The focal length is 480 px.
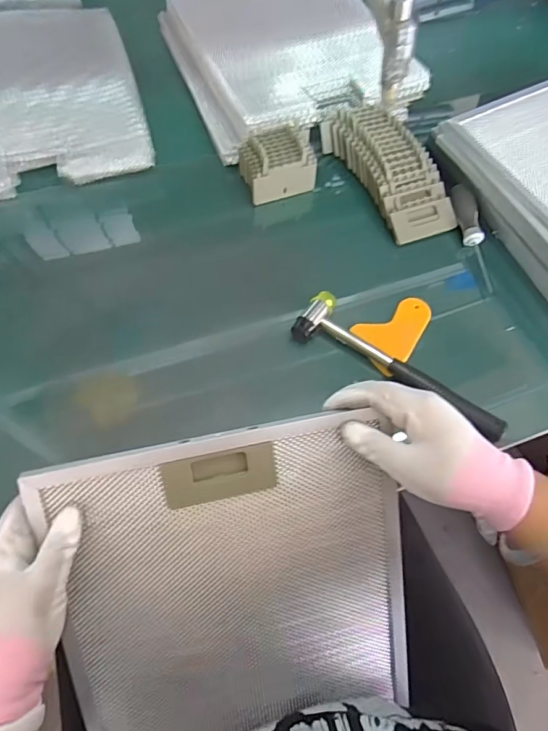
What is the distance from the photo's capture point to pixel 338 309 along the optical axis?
118.0 cm

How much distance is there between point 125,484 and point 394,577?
9.70 inches

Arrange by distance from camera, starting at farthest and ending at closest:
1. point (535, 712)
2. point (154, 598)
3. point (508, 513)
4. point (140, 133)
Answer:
point (535, 712) → point (140, 133) → point (154, 598) → point (508, 513)

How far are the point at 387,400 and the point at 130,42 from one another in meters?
0.822

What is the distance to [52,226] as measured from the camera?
1.140 meters

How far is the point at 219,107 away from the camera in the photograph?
66.6cm

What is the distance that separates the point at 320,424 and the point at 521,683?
1.055 meters

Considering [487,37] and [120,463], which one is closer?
[120,463]

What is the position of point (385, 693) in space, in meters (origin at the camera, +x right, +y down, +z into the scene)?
(0.104, 0.306, 0.447)

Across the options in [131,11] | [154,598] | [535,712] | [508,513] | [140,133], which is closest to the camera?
[508,513]

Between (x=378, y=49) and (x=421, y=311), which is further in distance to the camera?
(x=378, y=49)

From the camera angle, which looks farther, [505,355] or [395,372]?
[505,355]

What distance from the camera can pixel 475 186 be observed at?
607mm

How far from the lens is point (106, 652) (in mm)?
398

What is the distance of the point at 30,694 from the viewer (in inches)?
12.94

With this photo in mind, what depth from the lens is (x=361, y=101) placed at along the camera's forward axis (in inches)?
25.96

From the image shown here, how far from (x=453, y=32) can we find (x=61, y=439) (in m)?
1.064

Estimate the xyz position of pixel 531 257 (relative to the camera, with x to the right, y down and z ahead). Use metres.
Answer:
(0.308, -0.130, 0.570)

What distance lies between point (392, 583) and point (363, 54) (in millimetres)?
675

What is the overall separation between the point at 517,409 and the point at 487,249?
557mm

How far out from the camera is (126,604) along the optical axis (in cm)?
39.8

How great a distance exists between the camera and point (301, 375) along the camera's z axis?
1.121 meters

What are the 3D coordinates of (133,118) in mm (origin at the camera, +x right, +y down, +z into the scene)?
(-180, -315, 609)
